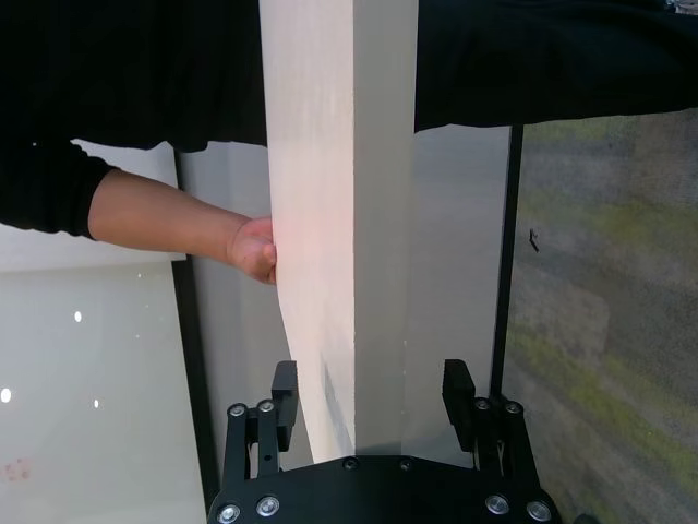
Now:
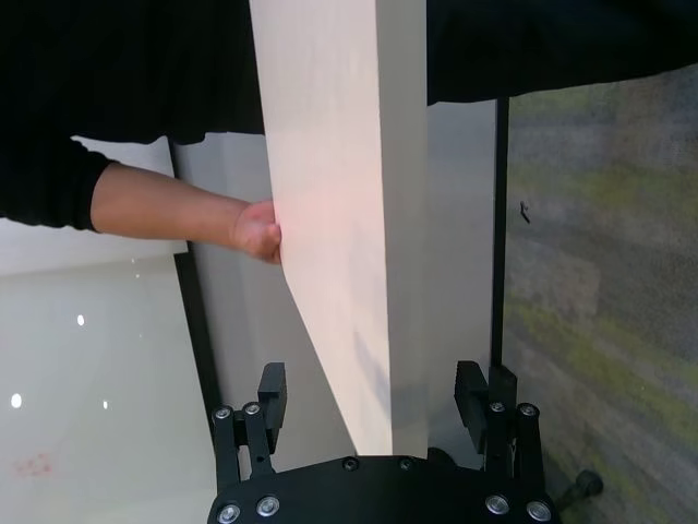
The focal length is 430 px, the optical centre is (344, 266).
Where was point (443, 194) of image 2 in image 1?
[451, 217]
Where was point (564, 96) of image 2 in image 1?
[581, 125]
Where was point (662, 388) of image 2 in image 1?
[671, 435]
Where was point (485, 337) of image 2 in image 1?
[486, 365]
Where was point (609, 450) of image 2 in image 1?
[610, 495]
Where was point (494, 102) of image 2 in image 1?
[508, 128]
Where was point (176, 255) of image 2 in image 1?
[173, 262]
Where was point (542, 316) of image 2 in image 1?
[546, 348]
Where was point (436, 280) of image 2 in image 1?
[439, 303]
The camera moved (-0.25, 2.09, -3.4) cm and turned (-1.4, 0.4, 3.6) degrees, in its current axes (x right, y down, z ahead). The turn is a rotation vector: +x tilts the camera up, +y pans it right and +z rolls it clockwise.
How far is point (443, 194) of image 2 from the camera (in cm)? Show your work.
Match in image 1: (451, 217)
Lens distortion: small
Corrected for the turn = (451, 217) rotated by (1.4, -0.4, -3.6) degrees = (445, 200)
Parallax in y = 200 - 194 = 6 px, too small to triangulate
Estimated depth ~ 137.1 cm
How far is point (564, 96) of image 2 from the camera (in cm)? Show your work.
Match in image 1: (581, 125)
Lens distortion: small
Corrected for the turn = (581, 125) rotated by (1.4, -0.4, -3.6) degrees = (569, 99)
Parallax in x = 569 - 564 = 5 px, too small to triangulate
Estimated depth ~ 109.9 cm
